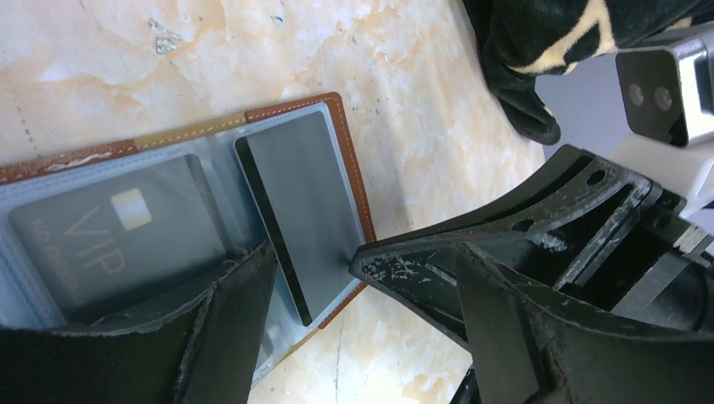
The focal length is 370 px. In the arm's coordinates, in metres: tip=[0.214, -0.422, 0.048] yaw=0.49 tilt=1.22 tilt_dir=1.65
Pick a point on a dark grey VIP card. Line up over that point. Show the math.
Dark grey VIP card: pixel (119, 237)
Where the gripper would land: (316, 250)
Offset right in the picture ≈ -0.079 m
Offset up in the picture ≈ 0.001 m
Picture right, in the arm's axes = (cos(yaw), sin(yaw)) = (cos(0.49), sin(0.49)) = (0.882, 0.471)
Picture up, in the arm's axes = (-sin(yaw), cos(yaw)) = (-0.471, 0.882)
Move = offset right × picture right + offset up × picture up = -0.079 × (0.882, 0.471) + 0.001 × (-0.471, 0.882) = (-0.070, -0.036) m
New position = tip + move = (0.214, -0.422) + (-0.070, -0.036) = (0.144, -0.458) m
Length of the move = √((-0.070)² + (-0.036)²) = 0.079 m
Lined up already (within 0.02 m)? 0.079 ≥ 0.02, so no
